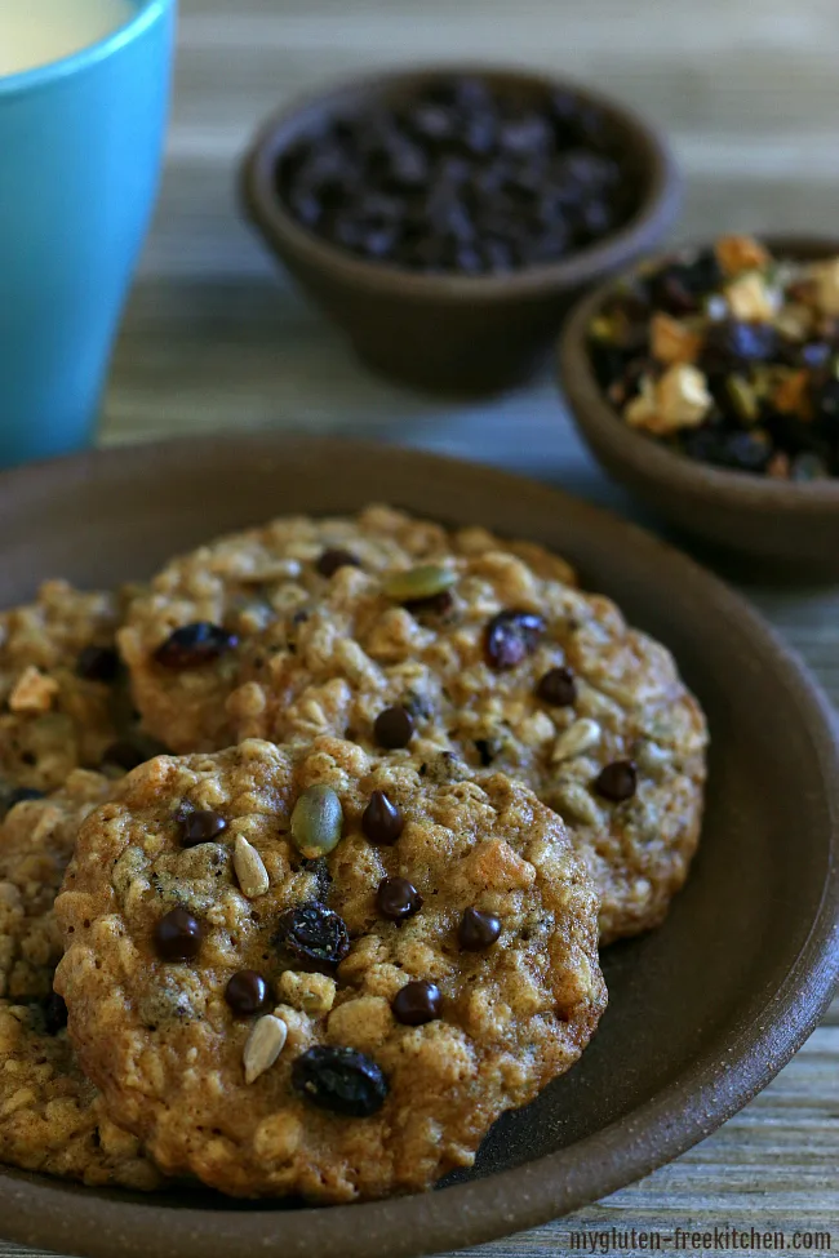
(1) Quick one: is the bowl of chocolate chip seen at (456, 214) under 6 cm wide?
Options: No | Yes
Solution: No
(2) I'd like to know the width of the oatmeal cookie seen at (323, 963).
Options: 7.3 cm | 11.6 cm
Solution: 7.3 cm
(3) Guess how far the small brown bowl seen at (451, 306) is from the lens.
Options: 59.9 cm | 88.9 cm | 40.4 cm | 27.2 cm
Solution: 40.4 cm
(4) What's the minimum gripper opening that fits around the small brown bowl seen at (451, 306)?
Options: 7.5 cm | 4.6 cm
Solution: 7.5 cm
